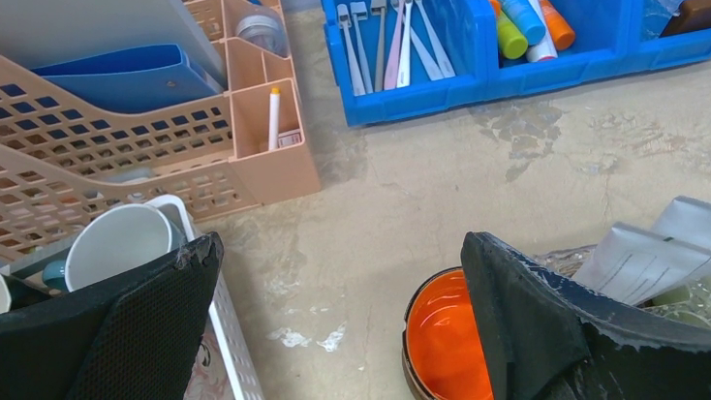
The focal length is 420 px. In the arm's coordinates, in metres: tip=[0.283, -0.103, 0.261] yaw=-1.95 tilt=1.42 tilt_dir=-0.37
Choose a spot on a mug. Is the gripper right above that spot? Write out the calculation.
Mug: pixel (134, 234)
Going straight down, the gripper lands at: (387, 360)
Error right in the picture ~ -0.201 m
Error up in the picture ~ 0.083 m
Picture right, in the arm's axes = (cos(yaw), sin(yaw)) = (cos(-1.95), sin(-1.95)) = (-0.370, -0.929)
Picture up, in the arm's axes = (-sin(yaw), cos(yaw)) = (0.929, -0.370)
Move = error right * picture right + error up * picture up = -0.201 * (-0.370, -0.929) + 0.083 * (0.929, -0.370) = (0.151, 0.156) m
Target = tip + move = (0.283, -0.103) + (0.151, 0.156) = (0.434, 0.053) m
Distance to move = sqrt(0.151**2 + 0.156**2) = 0.217 m
Lined up (within 0.02 m)? 0.217 >= 0.02, so no
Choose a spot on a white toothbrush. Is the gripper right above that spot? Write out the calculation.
White toothbrush: pixel (444, 63)
Going straight down, the gripper lands at: (387, 360)
Error right in the picture ~ 0.078 m
Error up in the picture ~ 0.329 m
Picture right, in the arm's axes = (cos(yaw), sin(yaw)) = (cos(-1.95), sin(-1.95)) = (-0.370, -0.929)
Picture up, in the arm's axes = (-sin(yaw), cos(yaw)) = (0.929, -0.370)
Move = error right * picture right + error up * picture up = 0.078 * (-0.370, -0.929) + 0.329 * (0.929, -0.370) = (0.277, -0.194) m
Target = tip + move = (0.283, -0.103) + (0.277, -0.194) = (0.560, -0.297) m
Distance to move = sqrt(0.277**2 + (-0.194)**2) = 0.338 m
Lined up (within 0.02 m)? 0.338 >= 0.02, so no
